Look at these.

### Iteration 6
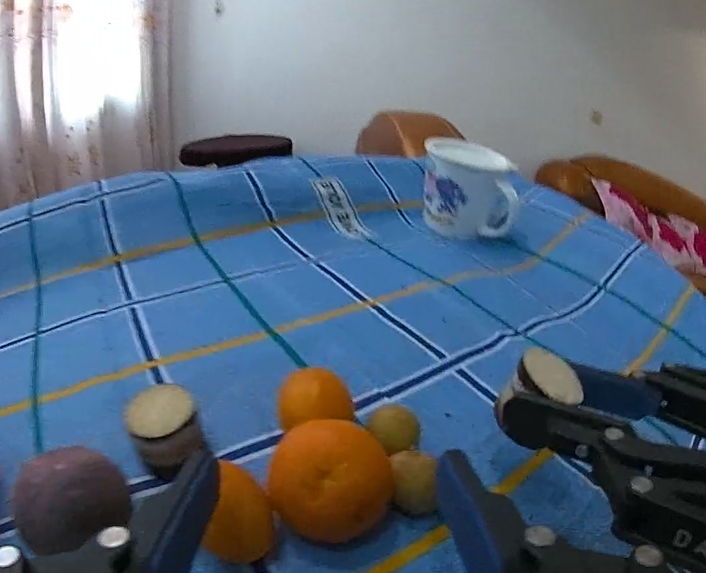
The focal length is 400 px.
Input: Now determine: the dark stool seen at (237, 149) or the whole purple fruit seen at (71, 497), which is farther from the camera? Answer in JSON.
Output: {"answer": "dark stool"}

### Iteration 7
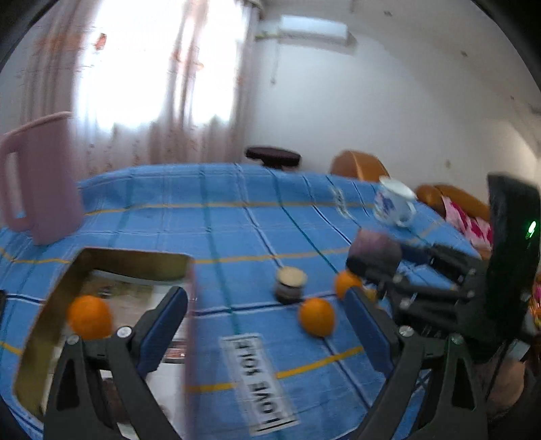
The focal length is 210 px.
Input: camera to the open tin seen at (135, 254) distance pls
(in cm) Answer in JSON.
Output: {"answer_cm": 18.6}
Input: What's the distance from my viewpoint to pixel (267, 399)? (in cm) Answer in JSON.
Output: {"answer_cm": 12.4}
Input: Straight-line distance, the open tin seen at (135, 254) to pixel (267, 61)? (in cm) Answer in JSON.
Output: {"answer_cm": 275.7}

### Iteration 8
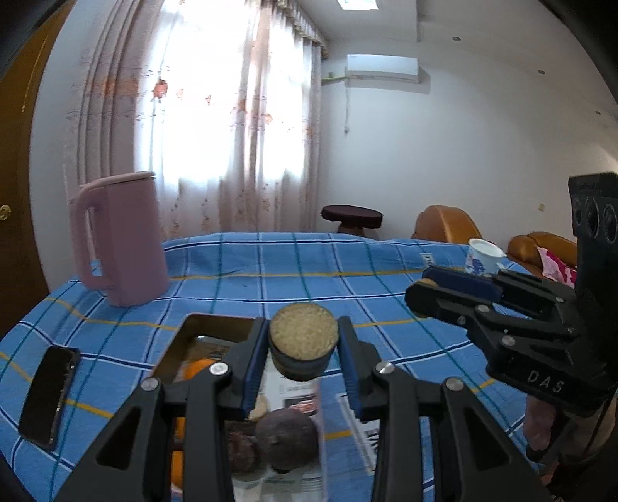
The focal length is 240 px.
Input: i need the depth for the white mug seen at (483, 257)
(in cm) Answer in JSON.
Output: {"answer_cm": 42.0}
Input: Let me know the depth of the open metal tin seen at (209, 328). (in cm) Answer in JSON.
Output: {"answer_cm": 26.3}
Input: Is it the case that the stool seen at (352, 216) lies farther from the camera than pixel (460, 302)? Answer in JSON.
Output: {"answer": true}
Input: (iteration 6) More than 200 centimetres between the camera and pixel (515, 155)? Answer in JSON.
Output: {"answer": true}
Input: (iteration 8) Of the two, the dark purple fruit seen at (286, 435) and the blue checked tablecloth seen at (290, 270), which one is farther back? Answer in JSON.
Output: {"answer": "blue checked tablecloth"}
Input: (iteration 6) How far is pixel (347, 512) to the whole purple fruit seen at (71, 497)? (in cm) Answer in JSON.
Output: {"answer_cm": 9.5}
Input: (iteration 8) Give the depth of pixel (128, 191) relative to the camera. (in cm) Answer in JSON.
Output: {"answer_cm": 27.3}
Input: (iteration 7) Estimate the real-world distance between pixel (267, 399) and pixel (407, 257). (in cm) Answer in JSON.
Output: {"answer_cm": 17.5}
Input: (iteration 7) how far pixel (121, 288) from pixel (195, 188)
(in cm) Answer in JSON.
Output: {"answer_cm": 25.3}
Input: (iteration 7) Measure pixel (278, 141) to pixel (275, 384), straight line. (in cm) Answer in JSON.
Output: {"answer_cm": 260.4}
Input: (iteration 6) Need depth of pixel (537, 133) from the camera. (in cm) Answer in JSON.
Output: {"answer_cm": 240.9}
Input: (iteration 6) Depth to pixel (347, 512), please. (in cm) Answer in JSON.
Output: {"answer_cm": 12.0}
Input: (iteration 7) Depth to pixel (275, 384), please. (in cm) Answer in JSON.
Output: {"answer_cm": 13.6}
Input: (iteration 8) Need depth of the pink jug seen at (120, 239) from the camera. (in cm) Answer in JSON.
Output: {"answer_cm": 28.6}
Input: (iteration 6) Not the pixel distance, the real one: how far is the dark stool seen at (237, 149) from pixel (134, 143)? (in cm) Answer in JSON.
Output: {"answer_cm": 55.7}
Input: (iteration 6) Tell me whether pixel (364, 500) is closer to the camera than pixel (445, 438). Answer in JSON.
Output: {"answer": true}
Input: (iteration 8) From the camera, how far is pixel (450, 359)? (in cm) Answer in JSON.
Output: {"answer_cm": 25.4}
